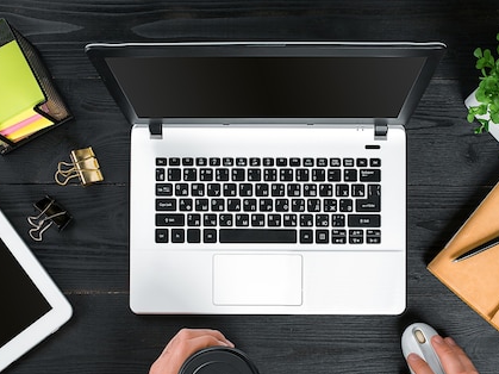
How long is the laptop keyboard in reality (centimeters)? A rough figure will do.
27
Tell me the width of the laptop in the real world. Answer in centimeters. A rough figure will do.
32
